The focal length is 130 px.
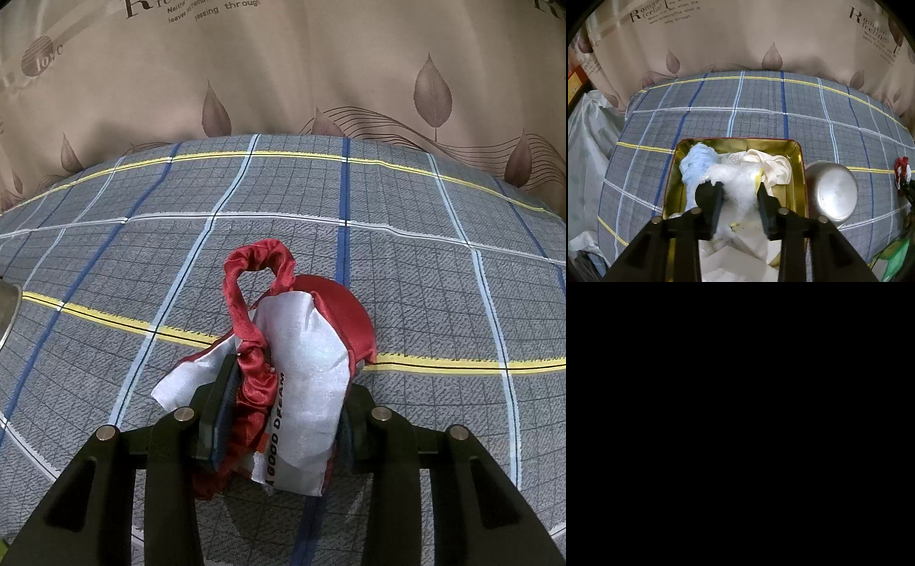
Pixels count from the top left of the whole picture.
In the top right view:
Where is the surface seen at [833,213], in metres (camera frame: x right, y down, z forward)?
(0.122, 0.083, 0.126)

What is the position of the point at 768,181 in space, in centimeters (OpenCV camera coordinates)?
(3.6, 3.8, 15.6)

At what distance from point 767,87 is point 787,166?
0.204 metres

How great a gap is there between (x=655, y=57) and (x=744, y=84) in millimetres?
299

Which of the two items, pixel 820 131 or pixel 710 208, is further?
pixel 820 131

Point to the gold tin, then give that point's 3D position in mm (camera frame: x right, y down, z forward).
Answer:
(801,173), at (79, 30, 153)

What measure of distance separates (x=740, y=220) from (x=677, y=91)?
0.346 metres

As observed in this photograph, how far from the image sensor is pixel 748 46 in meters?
0.246

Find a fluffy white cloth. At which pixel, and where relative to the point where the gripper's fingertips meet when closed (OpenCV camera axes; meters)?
(738, 184), offset (0.000, -0.004, -0.017)

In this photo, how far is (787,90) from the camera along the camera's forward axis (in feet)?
0.911

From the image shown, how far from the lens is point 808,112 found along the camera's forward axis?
250mm

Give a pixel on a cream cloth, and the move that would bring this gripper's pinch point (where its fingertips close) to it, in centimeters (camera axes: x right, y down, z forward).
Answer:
(774, 167), offset (4.6, -1.2, 3.7)

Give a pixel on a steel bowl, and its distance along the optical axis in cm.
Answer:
(834, 191), 13.8 cm

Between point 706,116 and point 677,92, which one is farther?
point 677,92

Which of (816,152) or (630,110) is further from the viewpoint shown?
(630,110)

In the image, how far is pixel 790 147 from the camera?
17.7 cm

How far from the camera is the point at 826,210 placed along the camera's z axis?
0.130m

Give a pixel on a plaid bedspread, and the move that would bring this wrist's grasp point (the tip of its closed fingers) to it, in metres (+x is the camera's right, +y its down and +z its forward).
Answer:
(763,104), offset (0.051, -0.130, 0.134)

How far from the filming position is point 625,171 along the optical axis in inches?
8.51

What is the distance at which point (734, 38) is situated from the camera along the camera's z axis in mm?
229

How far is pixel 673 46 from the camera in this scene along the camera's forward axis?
0.247 meters

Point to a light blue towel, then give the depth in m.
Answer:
[697, 164], 0.157 m

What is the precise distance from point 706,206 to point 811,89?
1.101ft
